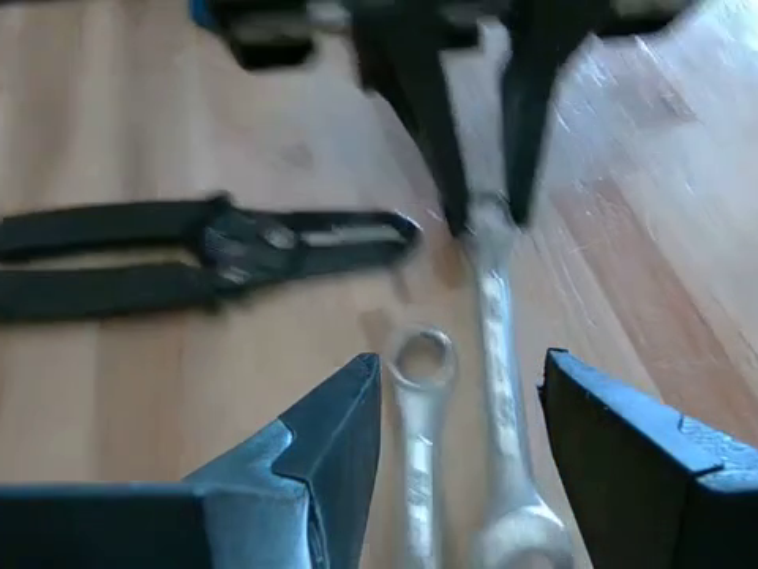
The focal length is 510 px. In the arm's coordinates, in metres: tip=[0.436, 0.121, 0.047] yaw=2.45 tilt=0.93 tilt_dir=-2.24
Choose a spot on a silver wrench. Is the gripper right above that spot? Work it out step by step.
Silver wrench: pixel (525, 530)
Spot straight below the gripper: (458, 446)
Offset right in the image ≈ 0.017 m
Offset up in the image ≈ -0.024 m
Image right, in the arm's axes = (cos(yaw), sin(yaw)) = (cos(2.45), sin(2.45)) = (-0.770, 0.638)
Image up, in the arm's axes = (-sin(yaw), cos(yaw)) = (-0.638, -0.770)
Move = offset right * image right + offset up * image up = 0.017 * (-0.770, 0.638) + (-0.024) * (-0.638, -0.770) = (0.002, 0.029) m
New position = tip + move = (0.436, 0.121) + (0.002, 0.029) = (0.438, 0.150) m
Length of the move = sqrt(0.002^2 + 0.029^2) = 0.029 m
Lined up (within 0.02 m)? 0.029 >= 0.02, so no
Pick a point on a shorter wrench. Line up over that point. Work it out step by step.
Shorter wrench: pixel (419, 392)
Spot straight below the gripper: (458, 446)
Offset right in the image ≈ -0.012 m
Offset up in the image ≈ 0.016 m
Image right, in the arm's axes = (cos(yaw), sin(yaw)) = (cos(2.45), sin(2.45)) = (-0.770, 0.638)
Image up, in the arm's axes = (-sin(yaw), cos(yaw)) = (-0.638, -0.770)
Move = offset right * image right + offset up * image up = -0.012 * (-0.770, 0.638) + 0.016 * (-0.638, -0.770) = (-0.001, -0.020) m
New position = tip + move = (0.436, 0.121) + (-0.001, -0.020) = (0.435, 0.101) m
Length of the move = sqrt((-0.001)^2 + (-0.020)^2) = 0.02002 m
Lined up before the move (within 0.02 m)? 0.02002 >= 0.02, so no
